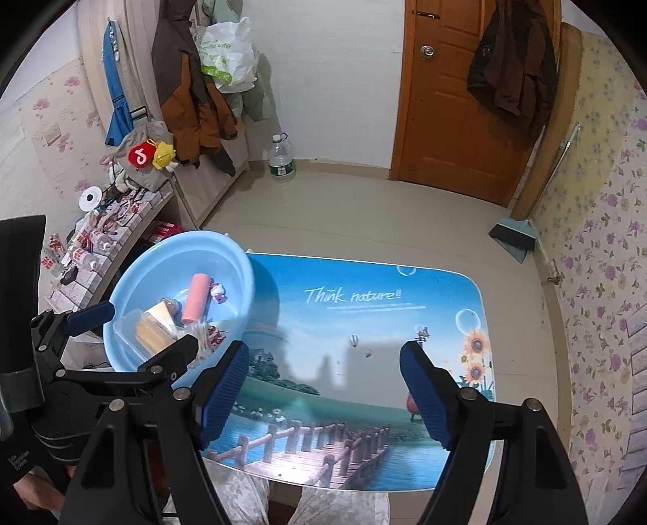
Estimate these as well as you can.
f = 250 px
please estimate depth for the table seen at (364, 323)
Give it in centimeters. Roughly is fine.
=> 36
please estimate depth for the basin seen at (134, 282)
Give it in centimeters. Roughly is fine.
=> 33
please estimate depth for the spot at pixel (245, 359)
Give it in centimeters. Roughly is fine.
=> 11
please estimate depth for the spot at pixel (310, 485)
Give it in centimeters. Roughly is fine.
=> 23
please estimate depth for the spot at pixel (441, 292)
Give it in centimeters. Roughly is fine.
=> 39
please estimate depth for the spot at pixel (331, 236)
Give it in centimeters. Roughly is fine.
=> 124
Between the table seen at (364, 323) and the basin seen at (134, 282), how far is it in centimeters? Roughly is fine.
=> 39
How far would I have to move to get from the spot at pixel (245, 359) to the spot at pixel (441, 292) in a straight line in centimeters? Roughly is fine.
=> 37
